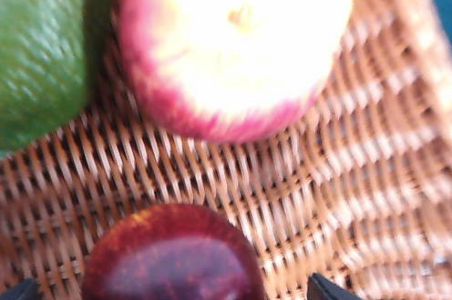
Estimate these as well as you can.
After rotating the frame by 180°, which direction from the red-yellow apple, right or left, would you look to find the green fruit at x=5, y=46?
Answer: right
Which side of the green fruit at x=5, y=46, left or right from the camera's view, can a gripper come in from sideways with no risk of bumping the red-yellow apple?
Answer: left
